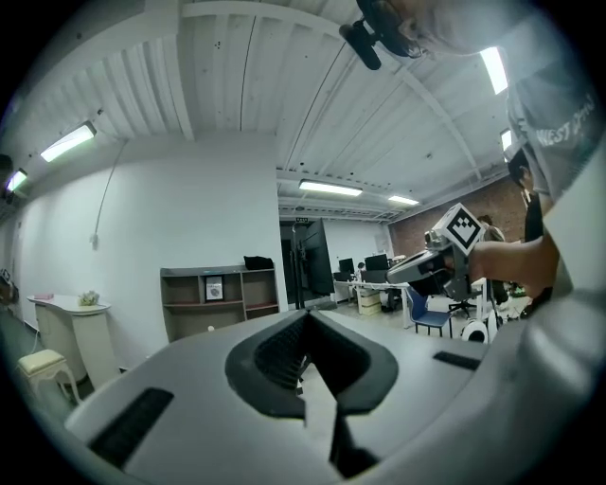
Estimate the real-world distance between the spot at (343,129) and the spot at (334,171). 0.91 meters
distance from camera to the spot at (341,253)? 3.95 meters
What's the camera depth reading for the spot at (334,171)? 2.44 meters
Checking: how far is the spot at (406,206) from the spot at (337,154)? 3.18 meters
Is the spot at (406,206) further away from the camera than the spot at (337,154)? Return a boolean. True
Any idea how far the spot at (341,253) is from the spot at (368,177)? 2.12 meters
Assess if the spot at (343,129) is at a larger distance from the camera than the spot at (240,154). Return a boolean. True
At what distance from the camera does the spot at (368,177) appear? 2.62 meters
